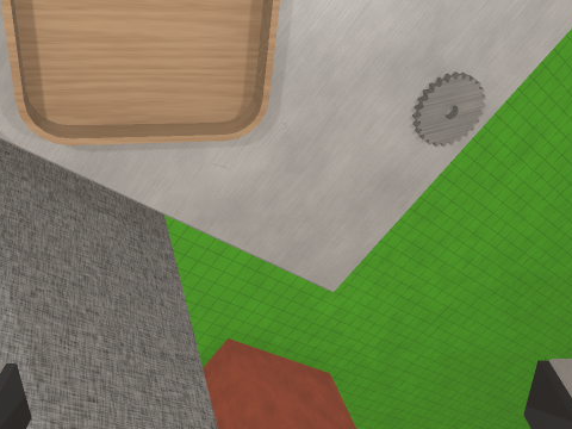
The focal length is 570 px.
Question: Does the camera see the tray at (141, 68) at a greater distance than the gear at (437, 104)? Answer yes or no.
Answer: No.

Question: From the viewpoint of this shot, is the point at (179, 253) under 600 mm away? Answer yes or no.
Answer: No.

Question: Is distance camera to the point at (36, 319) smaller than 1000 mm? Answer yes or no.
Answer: Yes.

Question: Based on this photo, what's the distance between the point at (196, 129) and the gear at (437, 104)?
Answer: 183 mm.

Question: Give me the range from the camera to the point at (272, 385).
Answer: 1515 mm.

